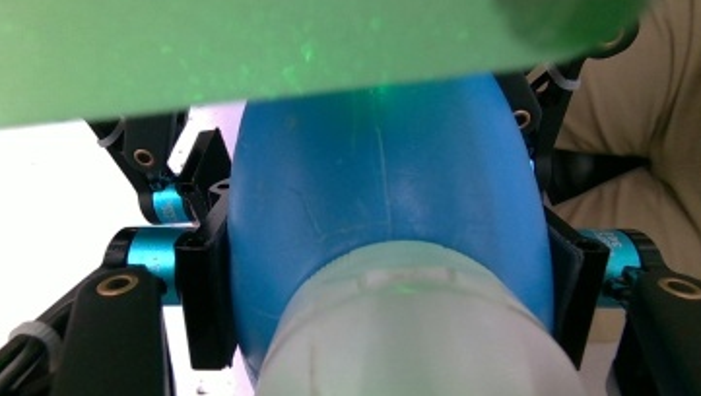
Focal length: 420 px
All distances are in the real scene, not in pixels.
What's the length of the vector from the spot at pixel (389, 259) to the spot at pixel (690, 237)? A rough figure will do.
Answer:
47 cm
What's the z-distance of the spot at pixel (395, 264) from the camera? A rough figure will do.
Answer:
6 cm
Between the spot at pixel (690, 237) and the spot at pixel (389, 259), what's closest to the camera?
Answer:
the spot at pixel (389, 259)
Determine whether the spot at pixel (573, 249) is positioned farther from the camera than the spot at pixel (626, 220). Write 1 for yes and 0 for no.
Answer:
0
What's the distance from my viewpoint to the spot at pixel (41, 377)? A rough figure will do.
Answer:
6 cm
